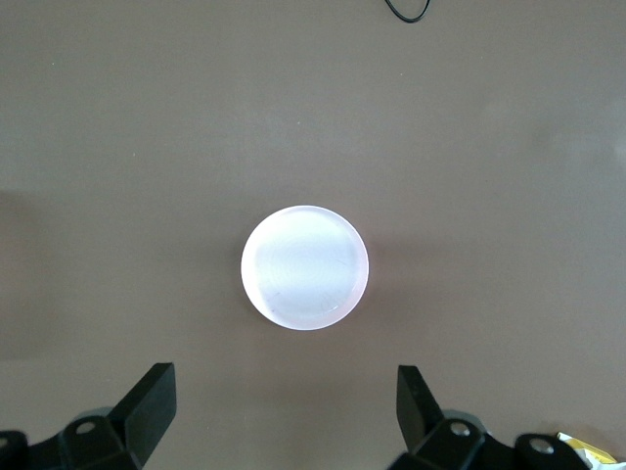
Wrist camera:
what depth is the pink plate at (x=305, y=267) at 55.8 centimetres
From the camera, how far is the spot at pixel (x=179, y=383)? 58.4 centimetres
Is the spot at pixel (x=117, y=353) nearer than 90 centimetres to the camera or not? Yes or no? yes
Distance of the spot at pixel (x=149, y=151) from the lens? 54.0 centimetres
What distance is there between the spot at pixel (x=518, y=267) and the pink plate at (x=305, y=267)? 32.3 centimetres
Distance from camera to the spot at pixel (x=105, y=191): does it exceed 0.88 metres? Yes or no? no
